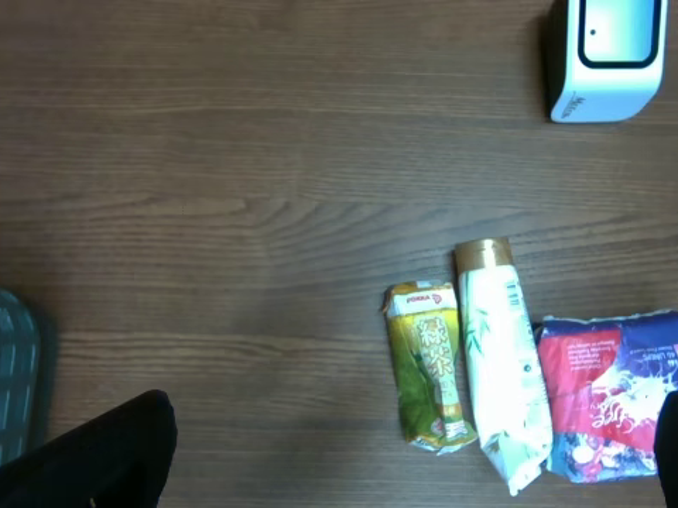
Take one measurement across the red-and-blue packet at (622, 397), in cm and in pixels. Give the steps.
True span ~ 12.3 cm
Edges: (617, 318), (629, 477)
Span in pixels = sqrt((629 - 617)**2 + (477 - 318)**2) = 159 px
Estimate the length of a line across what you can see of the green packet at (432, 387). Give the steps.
True span ~ 13.5 cm
Edges: (416, 282), (442, 453)
Span in pixels = sqrt((442 - 416)**2 + (453 - 282)**2) = 173 px
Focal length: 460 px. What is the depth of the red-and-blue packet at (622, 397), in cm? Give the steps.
Depth = focal length * true span / span in pixels = 460 * 12.3 / 159 = 35.6 cm
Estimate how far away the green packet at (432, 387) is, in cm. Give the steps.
Depth = focal length * true span / span in pixels = 460 * 13.5 / 173 = 35.9 cm
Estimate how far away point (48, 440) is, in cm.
37.7
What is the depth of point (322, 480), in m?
0.389
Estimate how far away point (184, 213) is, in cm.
41.4
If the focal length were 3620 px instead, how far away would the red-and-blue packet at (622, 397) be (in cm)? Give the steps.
Depth = focal length * true span / span in pixels = 3620 * 12.3 / 159 = 280.0 cm
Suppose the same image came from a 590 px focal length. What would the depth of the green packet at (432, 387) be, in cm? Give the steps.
Depth = focal length * true span / span in pixels = 590 * 13.5 / 173 = 46.0 cm
